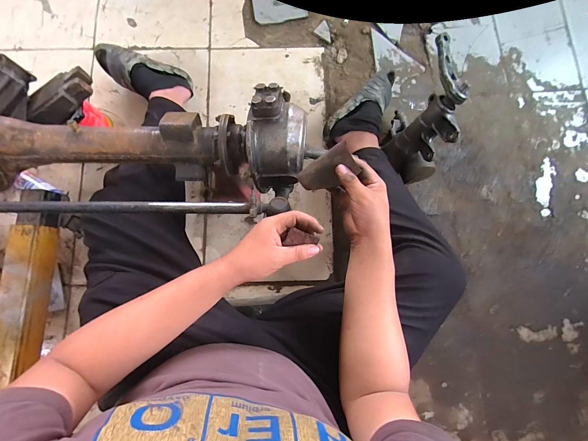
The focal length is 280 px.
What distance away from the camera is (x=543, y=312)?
0.778 metres

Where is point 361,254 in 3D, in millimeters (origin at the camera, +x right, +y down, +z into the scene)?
(109, 54, 446)

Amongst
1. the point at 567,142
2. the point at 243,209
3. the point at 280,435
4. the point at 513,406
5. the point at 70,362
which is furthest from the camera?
the point at 567,142

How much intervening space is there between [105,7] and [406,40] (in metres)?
0.986

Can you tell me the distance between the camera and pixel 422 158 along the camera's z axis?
2.381 feet

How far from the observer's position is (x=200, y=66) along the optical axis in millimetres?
908

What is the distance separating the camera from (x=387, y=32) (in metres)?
0.895

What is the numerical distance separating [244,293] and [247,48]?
0.790 meters

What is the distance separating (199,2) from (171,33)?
0.137 metres

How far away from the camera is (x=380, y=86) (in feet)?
2.524

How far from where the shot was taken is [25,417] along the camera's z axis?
0.249 metres

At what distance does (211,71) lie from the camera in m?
0.910

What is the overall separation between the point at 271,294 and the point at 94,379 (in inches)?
20.15

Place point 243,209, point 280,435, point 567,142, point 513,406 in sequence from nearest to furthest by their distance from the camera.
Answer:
1. point 280,435
2. point 243,209
3. point 513,406
4. point 567,142

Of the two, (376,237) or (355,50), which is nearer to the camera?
(376,237)

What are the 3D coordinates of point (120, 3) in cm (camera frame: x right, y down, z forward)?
(-57.3, -71.6, 91.2)

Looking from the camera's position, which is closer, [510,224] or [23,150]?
[23,150]

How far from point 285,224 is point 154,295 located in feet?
0.676

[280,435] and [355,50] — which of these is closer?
[280,435]

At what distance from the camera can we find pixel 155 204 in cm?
50.9

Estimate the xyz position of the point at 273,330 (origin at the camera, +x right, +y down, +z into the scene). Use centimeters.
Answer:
(-3.7, 20.2, 50.5)

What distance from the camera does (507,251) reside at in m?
0.815

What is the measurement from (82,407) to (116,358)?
0.192ft
